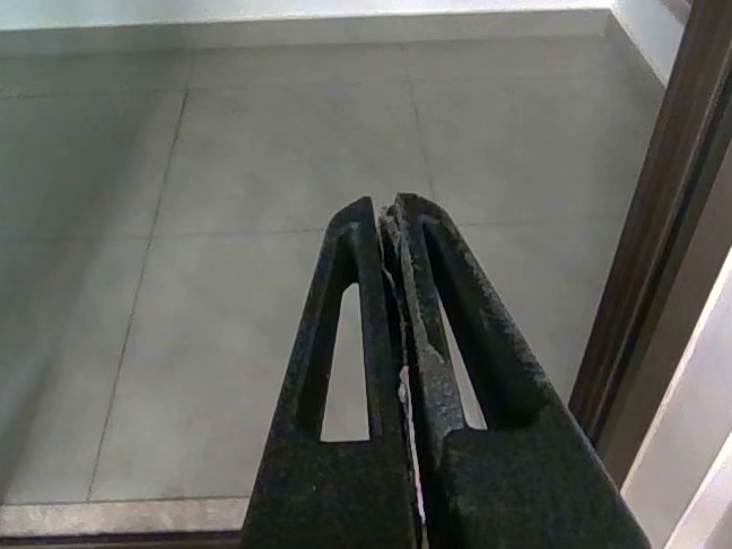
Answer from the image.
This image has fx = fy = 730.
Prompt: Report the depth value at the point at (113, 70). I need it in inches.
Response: 66.0 inches

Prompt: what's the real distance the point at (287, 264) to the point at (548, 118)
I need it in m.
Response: 0.661 metres

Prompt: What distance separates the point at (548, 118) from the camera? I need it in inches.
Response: 60.5 inches

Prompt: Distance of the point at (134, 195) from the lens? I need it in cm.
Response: 140.1 centimetres

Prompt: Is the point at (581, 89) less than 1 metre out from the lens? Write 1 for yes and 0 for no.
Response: 0

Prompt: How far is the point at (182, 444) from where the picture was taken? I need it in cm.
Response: 106.8 centimetres

